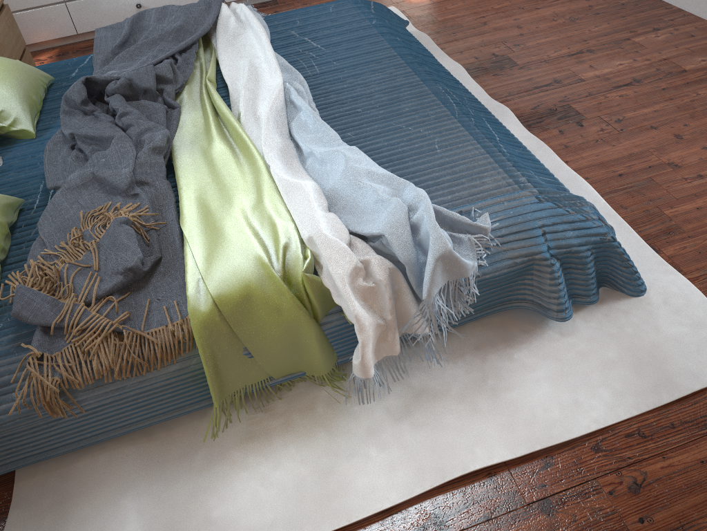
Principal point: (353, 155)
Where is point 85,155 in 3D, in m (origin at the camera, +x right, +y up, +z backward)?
(-0.81, 0.00, -1.83)

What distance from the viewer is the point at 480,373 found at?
1478 mm

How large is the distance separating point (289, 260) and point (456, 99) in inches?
37.4

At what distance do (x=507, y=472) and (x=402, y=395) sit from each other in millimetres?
286

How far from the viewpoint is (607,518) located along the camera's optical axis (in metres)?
1.21

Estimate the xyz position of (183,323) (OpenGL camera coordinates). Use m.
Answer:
(-0.39, -0.38, -1.39)

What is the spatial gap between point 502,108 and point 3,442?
6.47 ft

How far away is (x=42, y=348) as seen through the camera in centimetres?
133

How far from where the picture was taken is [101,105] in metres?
2.03

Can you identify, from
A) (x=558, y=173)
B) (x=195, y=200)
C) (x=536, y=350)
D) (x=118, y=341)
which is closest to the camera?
(x=118, y=341)

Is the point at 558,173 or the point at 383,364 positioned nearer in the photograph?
the point at 383,364

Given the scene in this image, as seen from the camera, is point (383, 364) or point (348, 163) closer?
point (383, 364)

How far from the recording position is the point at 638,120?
234 centimetres

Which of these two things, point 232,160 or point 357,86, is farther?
point 357,86

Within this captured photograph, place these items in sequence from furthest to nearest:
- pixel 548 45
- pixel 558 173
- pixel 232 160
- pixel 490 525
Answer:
pixel 548 45 > pixel 558 173 > pixel 232 160 > pixel 490 525

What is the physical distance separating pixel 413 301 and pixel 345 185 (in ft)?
1.16

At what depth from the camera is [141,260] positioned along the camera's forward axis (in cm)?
146

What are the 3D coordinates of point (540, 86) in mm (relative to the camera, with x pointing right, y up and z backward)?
(818, 306, -2640)

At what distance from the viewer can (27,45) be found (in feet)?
12.0

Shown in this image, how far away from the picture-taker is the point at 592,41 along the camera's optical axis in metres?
2.93

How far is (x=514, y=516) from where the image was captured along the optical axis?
123cm

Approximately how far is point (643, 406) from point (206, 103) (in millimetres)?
1541

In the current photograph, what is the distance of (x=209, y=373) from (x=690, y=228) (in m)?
1.46
